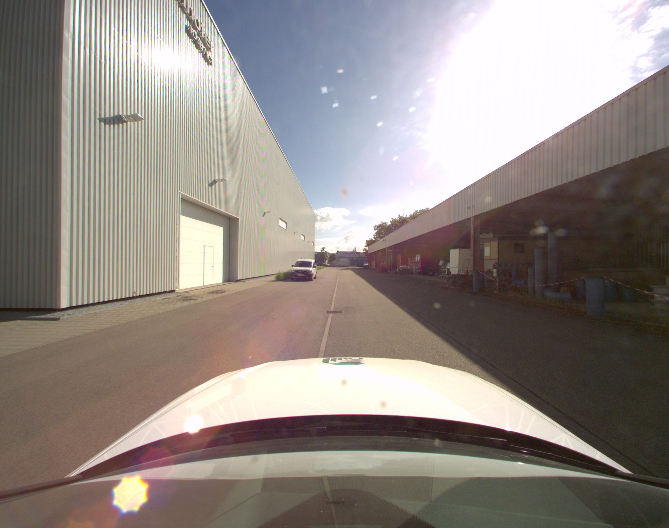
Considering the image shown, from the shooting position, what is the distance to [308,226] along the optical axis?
5400 cm

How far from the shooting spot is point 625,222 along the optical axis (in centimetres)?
1820

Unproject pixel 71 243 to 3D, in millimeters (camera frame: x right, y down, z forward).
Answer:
(-6972, -553, 6787)

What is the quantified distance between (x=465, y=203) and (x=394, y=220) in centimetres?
6279

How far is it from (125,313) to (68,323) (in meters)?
1.12

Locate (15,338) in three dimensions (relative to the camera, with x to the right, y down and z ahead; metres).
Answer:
(-5.72, 1.32, 4.63)

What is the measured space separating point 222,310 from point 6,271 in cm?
531

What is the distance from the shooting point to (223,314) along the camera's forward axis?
729 cm

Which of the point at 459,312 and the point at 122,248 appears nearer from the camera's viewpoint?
the point at 459,312

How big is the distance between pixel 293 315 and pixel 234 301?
3309mm

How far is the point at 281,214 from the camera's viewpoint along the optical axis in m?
29.8

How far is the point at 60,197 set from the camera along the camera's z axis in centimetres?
658

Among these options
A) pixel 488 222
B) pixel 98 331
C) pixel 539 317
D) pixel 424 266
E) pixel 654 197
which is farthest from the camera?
pixel 424 266

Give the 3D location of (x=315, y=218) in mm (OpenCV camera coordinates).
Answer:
(-5165, -12004, 66848)

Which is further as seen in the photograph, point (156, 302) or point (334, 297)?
point (334, 297)

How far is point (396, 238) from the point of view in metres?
32.5

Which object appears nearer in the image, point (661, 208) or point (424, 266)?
point (661, 208)

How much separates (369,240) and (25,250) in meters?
73.3

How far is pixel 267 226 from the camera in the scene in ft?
79.9

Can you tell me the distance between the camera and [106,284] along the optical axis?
25.5 feet

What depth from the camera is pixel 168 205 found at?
1054 centimetres

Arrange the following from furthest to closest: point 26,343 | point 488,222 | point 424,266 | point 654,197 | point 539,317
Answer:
point 424,266
point 488,222
point 654,197
point 539,317
point 26,343

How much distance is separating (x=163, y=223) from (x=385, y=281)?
15.1 meters
